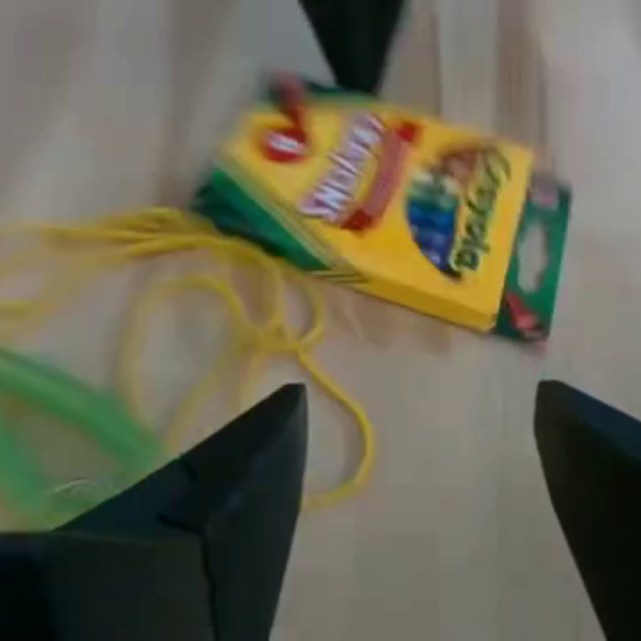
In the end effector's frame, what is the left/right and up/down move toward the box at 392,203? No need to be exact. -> left by 7 millimeters; up by 25 millimeters
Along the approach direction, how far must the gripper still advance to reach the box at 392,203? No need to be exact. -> 91 millimeters
